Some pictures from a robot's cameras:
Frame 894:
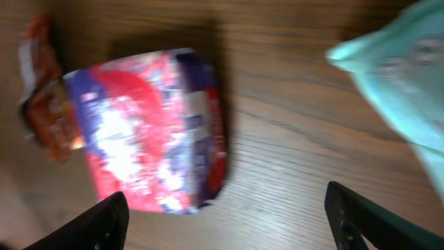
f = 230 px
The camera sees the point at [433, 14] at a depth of 12.0 cm.
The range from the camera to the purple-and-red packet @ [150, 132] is 16.0 cm.
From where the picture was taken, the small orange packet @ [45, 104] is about 23.6 cm away.
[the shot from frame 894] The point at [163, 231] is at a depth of 27.3 cm.
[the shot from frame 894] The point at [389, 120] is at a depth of 14.8 cm.
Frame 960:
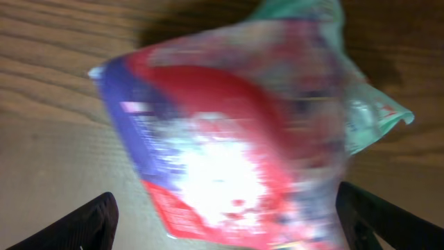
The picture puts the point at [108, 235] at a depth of 8.9 cm.
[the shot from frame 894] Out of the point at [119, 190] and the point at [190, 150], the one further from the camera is the point at [119, 190].
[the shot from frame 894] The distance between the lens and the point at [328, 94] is 16.1 cm.
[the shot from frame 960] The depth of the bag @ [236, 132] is 10.0 cm.
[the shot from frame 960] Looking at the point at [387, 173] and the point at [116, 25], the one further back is the point at [387, 173].
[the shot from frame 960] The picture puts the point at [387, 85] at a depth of 16.9 cm.
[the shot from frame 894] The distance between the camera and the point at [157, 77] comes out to 15.1 cm.
